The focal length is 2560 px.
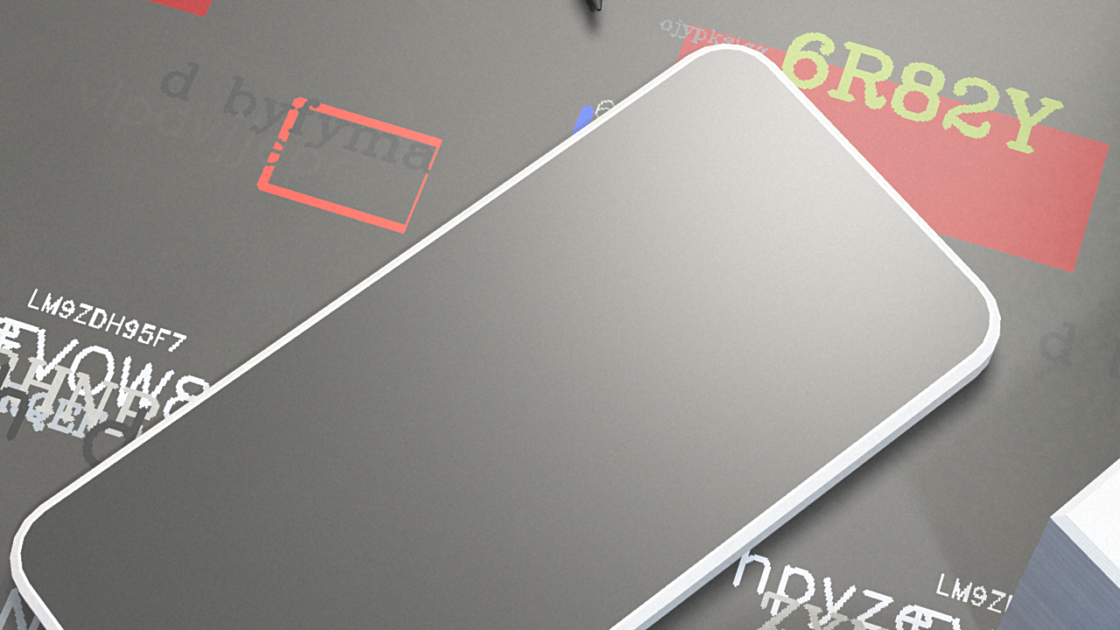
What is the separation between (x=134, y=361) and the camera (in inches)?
17.16

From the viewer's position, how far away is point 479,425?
16.59 inches

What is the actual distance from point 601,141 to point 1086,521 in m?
0.125

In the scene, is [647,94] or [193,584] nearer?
[193,584]

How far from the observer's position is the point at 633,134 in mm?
444

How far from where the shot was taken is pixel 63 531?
0.414 meters

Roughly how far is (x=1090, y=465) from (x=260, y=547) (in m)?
0.138

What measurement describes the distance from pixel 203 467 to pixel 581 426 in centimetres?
6.2

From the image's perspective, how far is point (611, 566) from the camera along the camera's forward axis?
41.1cm

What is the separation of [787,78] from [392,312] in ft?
0.270

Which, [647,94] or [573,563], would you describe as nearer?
[573,563]

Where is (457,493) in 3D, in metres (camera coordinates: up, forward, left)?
(-0.029, 0.416, 0.017)

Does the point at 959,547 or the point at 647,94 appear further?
the point at 647,94

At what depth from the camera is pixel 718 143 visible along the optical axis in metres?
0.443

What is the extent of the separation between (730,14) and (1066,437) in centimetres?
9.9

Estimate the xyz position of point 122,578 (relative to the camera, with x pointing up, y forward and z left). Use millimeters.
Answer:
(-42, 411, 70)

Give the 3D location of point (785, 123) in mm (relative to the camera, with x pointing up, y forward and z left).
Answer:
(33, 445, -39)

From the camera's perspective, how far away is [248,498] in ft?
1.366

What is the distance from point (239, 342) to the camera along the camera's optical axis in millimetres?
437

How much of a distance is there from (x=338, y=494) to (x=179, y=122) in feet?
0.266

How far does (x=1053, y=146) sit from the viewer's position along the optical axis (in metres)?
0.452
